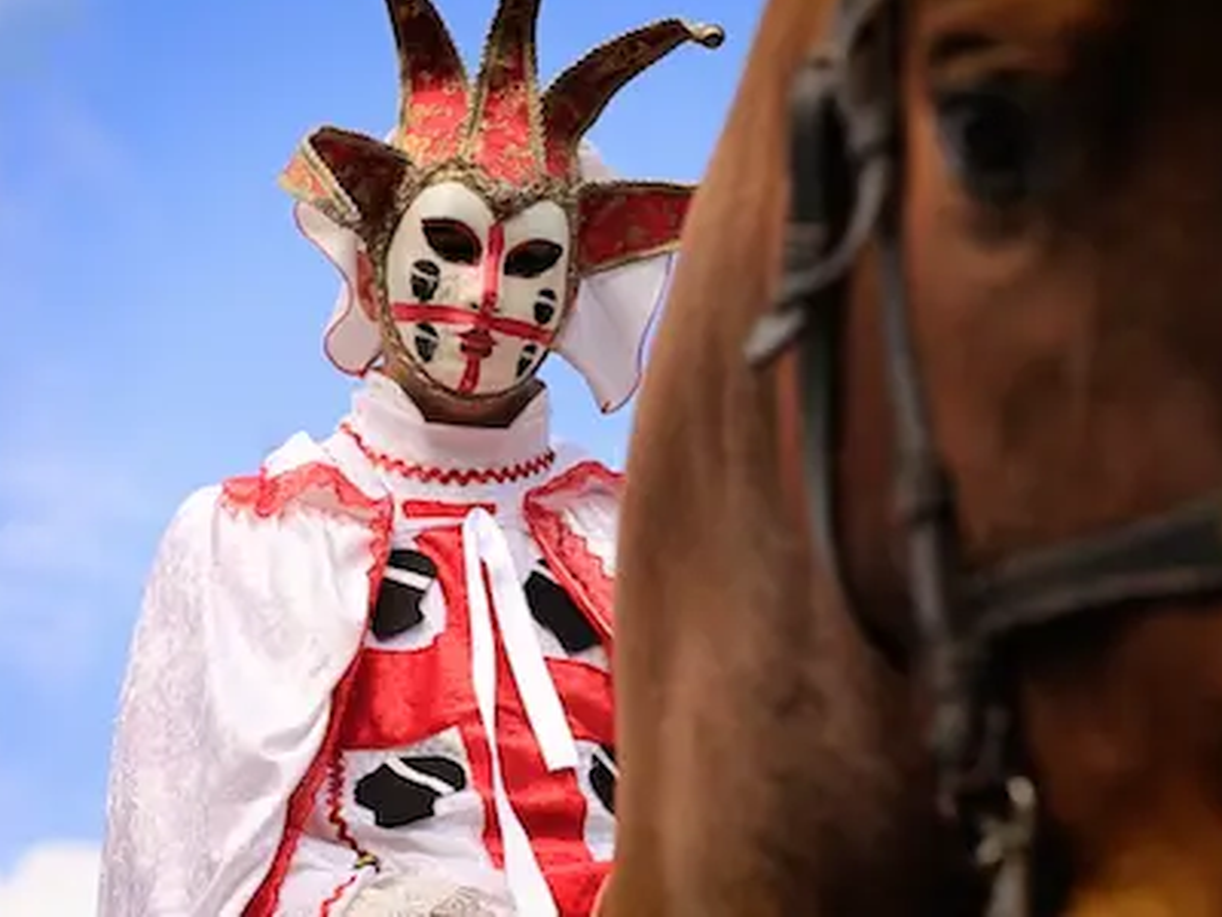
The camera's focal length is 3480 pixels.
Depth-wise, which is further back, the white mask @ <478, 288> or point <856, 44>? white mask @ <478, 288>
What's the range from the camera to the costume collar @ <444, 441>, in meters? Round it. 3.2
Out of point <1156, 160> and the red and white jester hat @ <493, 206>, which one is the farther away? red and white jester hat @ <493, 206>
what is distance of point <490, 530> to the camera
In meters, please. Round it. 3.1
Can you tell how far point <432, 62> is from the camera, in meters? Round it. 3.3
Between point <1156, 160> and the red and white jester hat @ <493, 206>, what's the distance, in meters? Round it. 1.4
